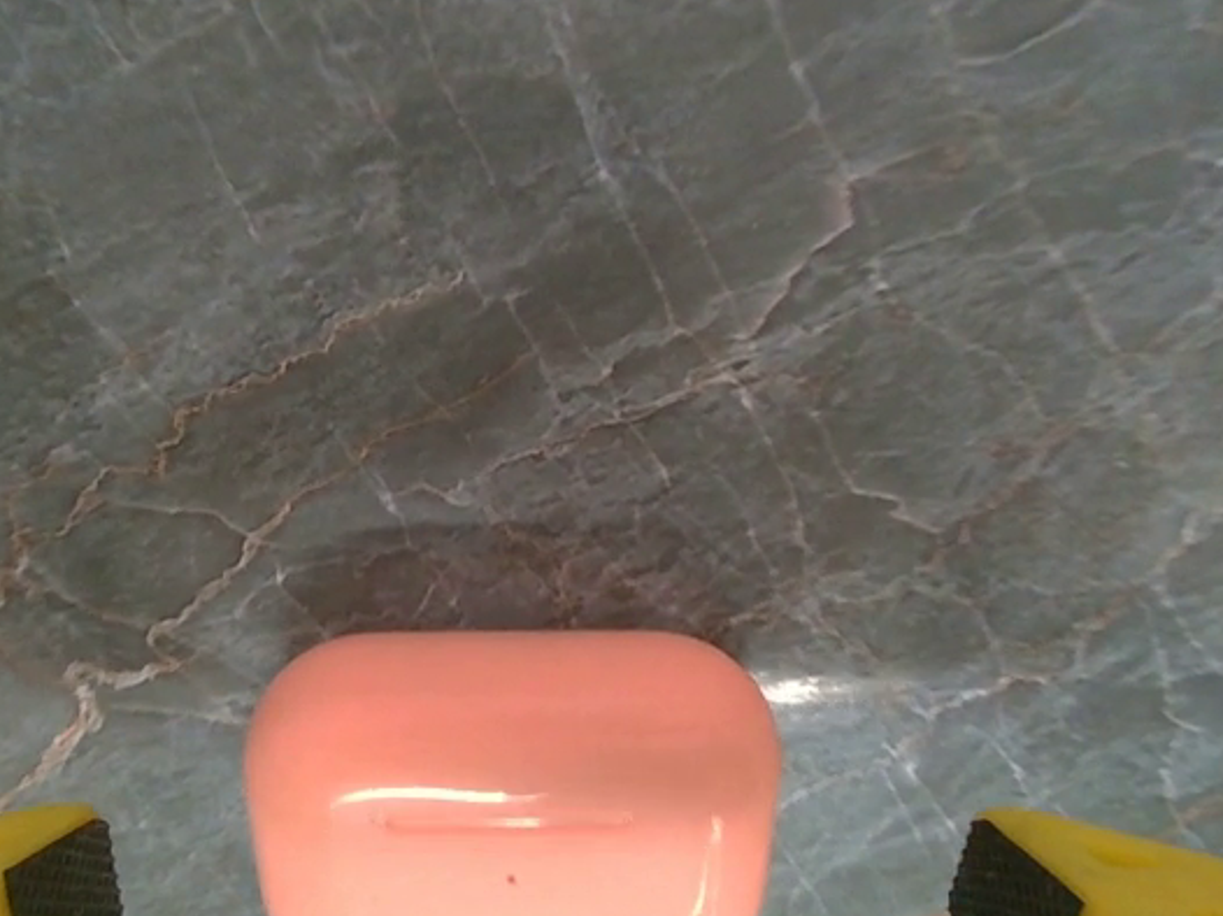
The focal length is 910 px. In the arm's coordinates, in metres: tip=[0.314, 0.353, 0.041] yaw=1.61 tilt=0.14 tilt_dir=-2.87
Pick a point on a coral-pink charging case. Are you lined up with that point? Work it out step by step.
Coral-pink charging case: pixel (498, 814)
Spot straight below the gripper: (534, 838)
Offset right in the picture ≈ -0.004 m
Offset up in the picture ≈ 0.002 m
Picture right, in the arm's axes = (cos(yaw), sin(yaw)) = (cos(1.61), sin(1.61)) = (-0.039, 0.999)
Picture up, in the arm's axes = (-sin(yaw), cos(yaw)) = (-0.999, -0.039)
Move = offset right × picture right + offset up × picture up = -0.004 × (-0.039, 0.999) + 0.002 × (-0.999, -0.039) = (-0.002, -0.004) m
New position = tip + move = (0.314, 0.353) + (-0.002, -0.004) = (0.312, 0.349) m
Distance to move = √((-0.002)² + (-0.004)²) = 0.004 m
Lined up (within 0.02 m)? 0.004 < 0.02, so yes
